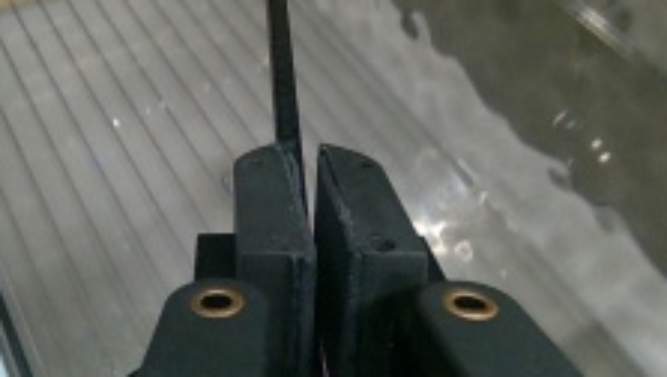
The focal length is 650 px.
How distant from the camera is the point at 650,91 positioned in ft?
0.649

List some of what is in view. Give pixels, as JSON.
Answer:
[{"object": "thin black chopstick", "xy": [279, 37]}]

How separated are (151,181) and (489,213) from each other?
0.113 metres

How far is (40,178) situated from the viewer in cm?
20.3

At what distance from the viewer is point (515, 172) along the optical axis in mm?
234

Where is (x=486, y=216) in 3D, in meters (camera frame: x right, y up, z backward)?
(0.049, -0.009, -0.224)

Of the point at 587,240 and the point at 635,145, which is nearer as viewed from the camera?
the point at 635,145

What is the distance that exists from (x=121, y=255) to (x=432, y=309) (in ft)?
0.469

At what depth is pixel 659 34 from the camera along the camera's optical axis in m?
0.190

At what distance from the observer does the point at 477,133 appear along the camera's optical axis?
23.2 centimetres

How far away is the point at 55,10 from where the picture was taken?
0.245 metres

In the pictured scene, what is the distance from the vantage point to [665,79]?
0.635 ft

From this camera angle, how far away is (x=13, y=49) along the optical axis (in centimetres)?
23.1

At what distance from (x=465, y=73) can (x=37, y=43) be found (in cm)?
15.8

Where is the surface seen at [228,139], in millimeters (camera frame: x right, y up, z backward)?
(-37, 17, -224)

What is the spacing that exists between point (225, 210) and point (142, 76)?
0.217ft

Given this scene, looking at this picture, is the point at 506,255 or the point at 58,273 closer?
the point at 58,273

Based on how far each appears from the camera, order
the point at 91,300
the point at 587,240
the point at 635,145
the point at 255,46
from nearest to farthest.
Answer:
1. the point at 91,300
2. the point at 635,145
3. the point at 587,240
4. the point at 255,46
